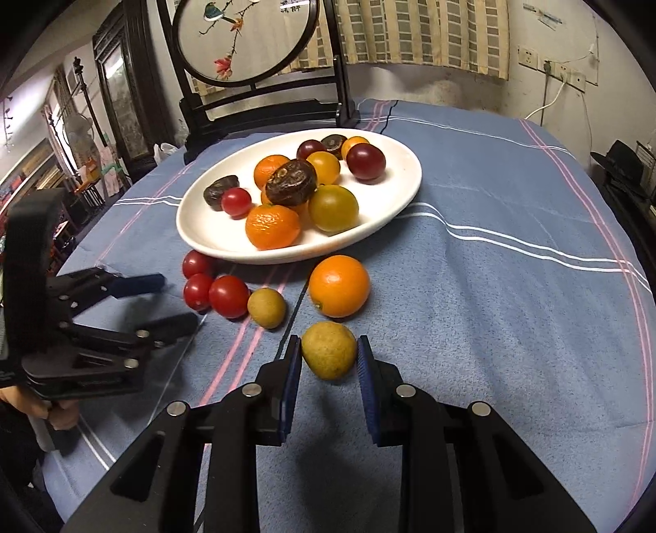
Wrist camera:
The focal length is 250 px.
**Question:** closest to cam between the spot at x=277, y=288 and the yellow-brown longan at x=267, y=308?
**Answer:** The yellow-brown longan at x=267, y=308.

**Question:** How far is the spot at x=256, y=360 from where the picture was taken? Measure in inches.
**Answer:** Roughly 6.1 in.

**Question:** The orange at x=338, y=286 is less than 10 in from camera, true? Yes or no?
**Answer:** Yes.

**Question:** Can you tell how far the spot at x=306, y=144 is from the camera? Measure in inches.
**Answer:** Roughly 10.4 in.

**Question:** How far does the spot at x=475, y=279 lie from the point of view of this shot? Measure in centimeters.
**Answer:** Roughly 16.4 cm.

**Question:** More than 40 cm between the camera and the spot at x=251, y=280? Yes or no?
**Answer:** No.

